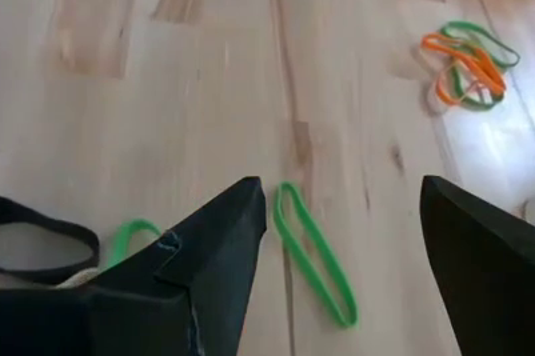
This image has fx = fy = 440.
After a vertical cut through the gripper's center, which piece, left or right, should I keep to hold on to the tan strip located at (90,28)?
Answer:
Left.
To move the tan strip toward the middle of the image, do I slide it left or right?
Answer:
Right.
